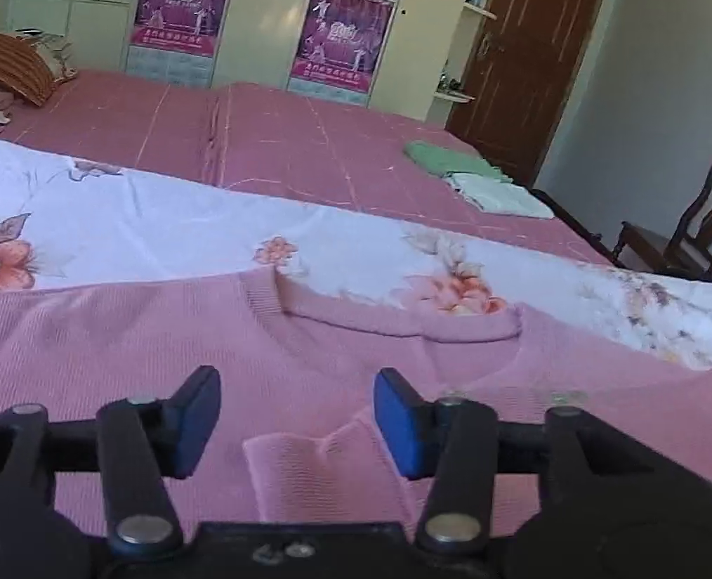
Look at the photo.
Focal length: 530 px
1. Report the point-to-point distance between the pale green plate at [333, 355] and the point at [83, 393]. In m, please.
I don't see a pale green plate.
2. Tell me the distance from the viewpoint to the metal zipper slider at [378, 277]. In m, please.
No metal zipper slider in view, so I can't say.
3. Does the bedsheet at [300, 137] sit beyond the 0.6 metres mark from the camera?
yes
